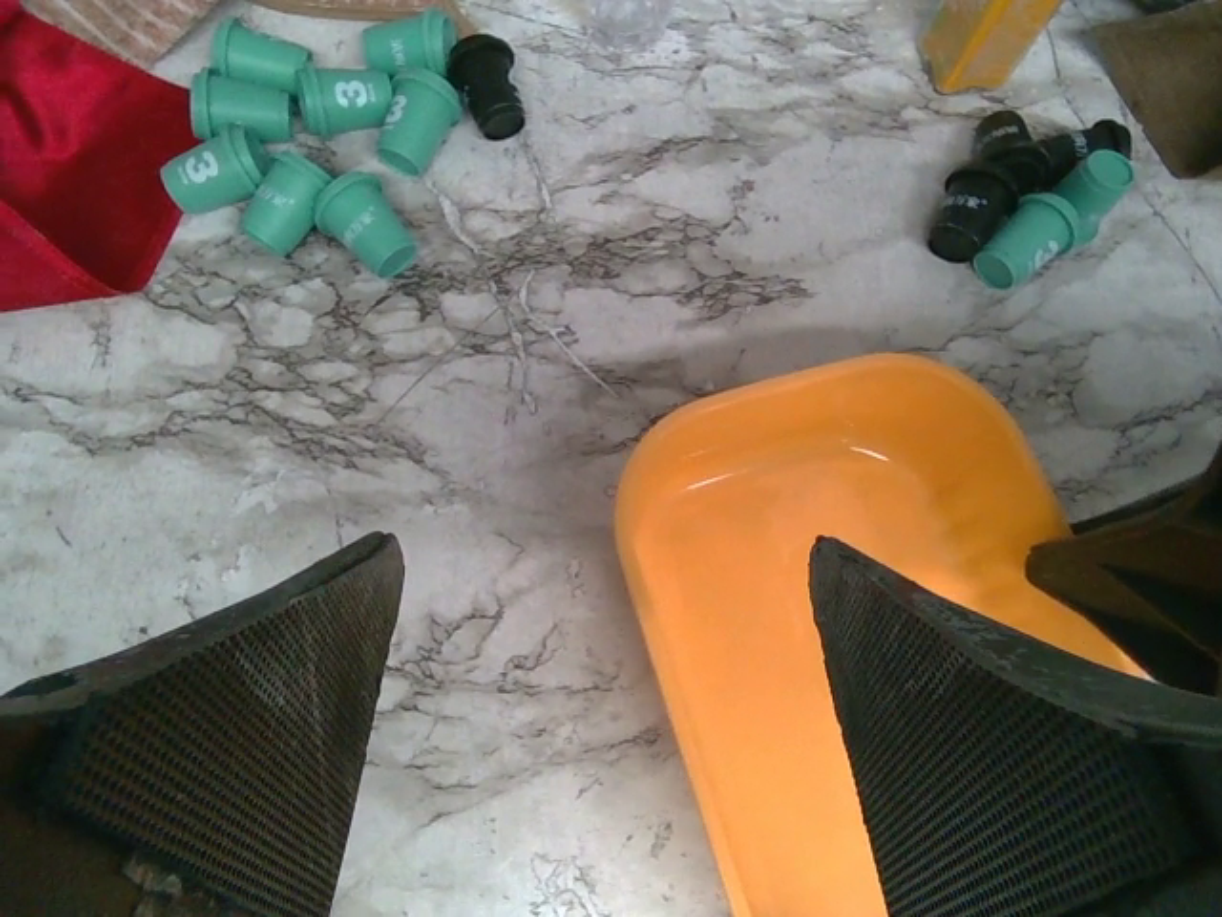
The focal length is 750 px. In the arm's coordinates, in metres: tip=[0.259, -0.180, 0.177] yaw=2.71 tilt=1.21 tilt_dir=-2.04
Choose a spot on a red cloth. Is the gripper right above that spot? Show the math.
Red cloth: at (90, 125)
Spot straight below the gripper: (560, 638)
Error right in the picture: about -0.240 m
Error up in the picture: about 0.248 m
Picture right, in the arm's axes = (cos(yaw), sin(yaw)) = (cos(2.71), sin(2.71)) = (-0.908, 0.418)
Picture up, in the arm's axes = (-sin(yaw), cos(yaw)) = (-0.418, -0.908)
Move = error right * picture right + error up * picture up = -0.240 * (-0.908, 0.418) + 0.248 * (-0.418, -0.908) = (0.114, -0.326) m
Goal = tip + move = (0.259, -0.180) + (0.114, -0.326) = (0.373, -0.506) m
Length of the move = sqrt(0.114^2 + (-0.326)^2) = 0.345 m
Lined up (within 0.02 m)? 0.345 >= 0.02, so no
